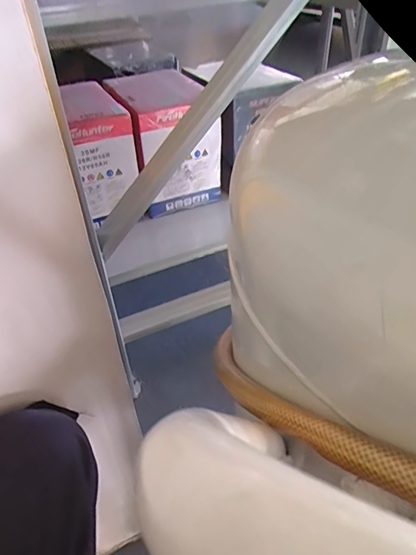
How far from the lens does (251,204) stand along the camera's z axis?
0.243m

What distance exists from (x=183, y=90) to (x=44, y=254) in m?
0.785

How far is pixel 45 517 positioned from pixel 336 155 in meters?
0.369

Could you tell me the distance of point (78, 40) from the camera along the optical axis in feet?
3.944

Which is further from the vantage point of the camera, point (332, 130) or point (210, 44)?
point (210, 44)

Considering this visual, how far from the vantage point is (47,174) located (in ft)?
1.118

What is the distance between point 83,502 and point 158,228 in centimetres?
69.7

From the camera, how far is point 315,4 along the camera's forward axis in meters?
1.341

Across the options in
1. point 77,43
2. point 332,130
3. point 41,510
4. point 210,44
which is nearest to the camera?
point 332,130

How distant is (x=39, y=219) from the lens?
0.386 meters

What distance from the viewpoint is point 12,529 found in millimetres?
347

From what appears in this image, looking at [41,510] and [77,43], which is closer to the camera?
[41,510]

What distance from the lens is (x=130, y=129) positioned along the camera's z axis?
845 mm

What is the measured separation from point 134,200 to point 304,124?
43.3 centimetres

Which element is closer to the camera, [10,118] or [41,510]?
[41,510]

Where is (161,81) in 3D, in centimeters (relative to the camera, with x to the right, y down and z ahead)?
(-11.2, -46.9, 102.9)

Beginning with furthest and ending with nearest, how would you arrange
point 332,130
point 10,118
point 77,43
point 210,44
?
point 210,44 > point 77,43 > point 10,118 > point 332,130

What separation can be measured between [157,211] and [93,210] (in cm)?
14.5

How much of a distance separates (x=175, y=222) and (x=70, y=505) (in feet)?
2.362

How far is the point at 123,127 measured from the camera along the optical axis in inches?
33.07

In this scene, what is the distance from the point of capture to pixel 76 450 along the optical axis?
389mm

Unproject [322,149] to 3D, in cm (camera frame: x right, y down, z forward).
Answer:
(8.1, -9.1, 30.4)

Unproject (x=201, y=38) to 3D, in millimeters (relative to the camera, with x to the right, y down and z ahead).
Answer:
(-21, -821, 1474)
